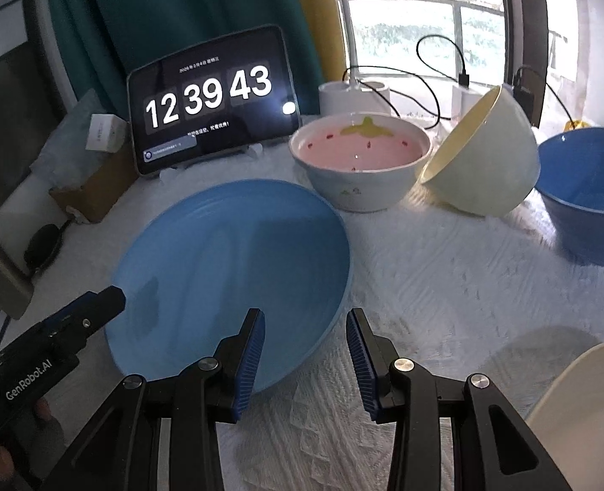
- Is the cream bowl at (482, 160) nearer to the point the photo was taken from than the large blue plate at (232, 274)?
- Yep
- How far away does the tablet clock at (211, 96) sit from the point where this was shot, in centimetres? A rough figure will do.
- About 30 centimetres
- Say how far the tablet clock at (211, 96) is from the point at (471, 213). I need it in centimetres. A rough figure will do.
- About 34 centimetres
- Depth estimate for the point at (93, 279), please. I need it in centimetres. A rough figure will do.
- About 22 centimetres
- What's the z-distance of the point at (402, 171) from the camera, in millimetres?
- About 162 millimetres
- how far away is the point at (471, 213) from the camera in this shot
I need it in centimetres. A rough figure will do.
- About 20 centimetres
